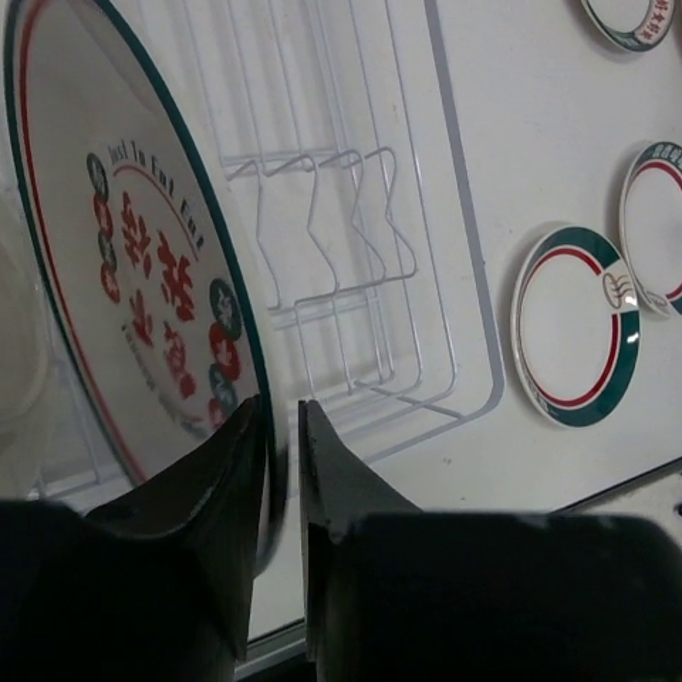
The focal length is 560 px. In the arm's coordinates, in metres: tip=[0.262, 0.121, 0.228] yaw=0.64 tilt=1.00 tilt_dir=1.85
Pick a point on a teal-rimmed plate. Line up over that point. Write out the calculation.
Teal-rimmed plate: pixel (145, 262)
Spot straight below the gripper: (123, 378)
Error right in the image ≈ -0.026 m, ignoring height (the point only appears right of the landing spot because of the viewpoint)
Error up in the image ≈ 0.044 m
Image right, in the arm's axes = (cos(yaw), sin(yaw)) = (cos(0.64), sin(0.64)) = (0.802, 0.597)
Image up, in the arm's axes = (-sin(yaw), cos(yaw)) = (-0.597, 0.802)
Move = error right · image right + error up · image up = -0.026 · (0.802, 0.597) + 0.044 · (-0.597, 0.802) = (-0.047, 0.020) m
Target = tip + move = (0.262, 0.121) + (-0.047, 0.020) = (0.215, 0.141) m
Distance to move = √((-0.047)² + 0.020²) = 0.051 m
Lined up already (within 0.02 m)? 0.051 ≥ 0.02, so no
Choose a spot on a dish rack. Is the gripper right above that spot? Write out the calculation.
Dish rack: pixel (348, 181)
Spot straight below the gripper: (123, 378)
Error right in the image ≈ 0.166 m
Error up in the image ≈ 0.152 m
Image right, in the arm's axes = (cos(yaw), sin(yaw)) = (cos(0.64), sin(0.64)) = (0.802, 0.597)
Image up, in the arm's axes = (-sin(yaw), cos(yaw)) = (-0.597, 0.802)
Move = error right · image right + error up · image up = 0.166 · (0.802, 0.597) + 0.152 · (-0.597, 0.802) = (0.042, 0.221) m
Target = tip + move = (0.262, 0.121) + (0.042, 0.221) = (0.304, 0.342) m
Distance to move = √(0.042² + 0.221²) = 0.225 m
Lined up (within 0.02 m)? 0.225 ≥ 0.02, so no
